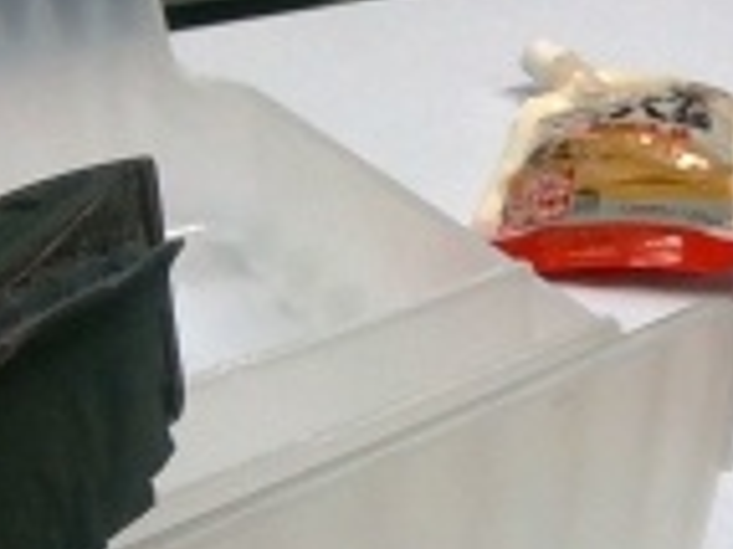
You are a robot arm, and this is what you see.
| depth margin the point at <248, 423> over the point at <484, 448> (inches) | 2 |
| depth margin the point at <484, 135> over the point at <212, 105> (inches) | 4 |
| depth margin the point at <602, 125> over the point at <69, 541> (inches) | 12 |
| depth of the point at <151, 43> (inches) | 13 |
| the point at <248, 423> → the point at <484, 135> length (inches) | 10 |
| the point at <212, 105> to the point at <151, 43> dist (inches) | 1 |
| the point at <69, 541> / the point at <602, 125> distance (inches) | 13 |
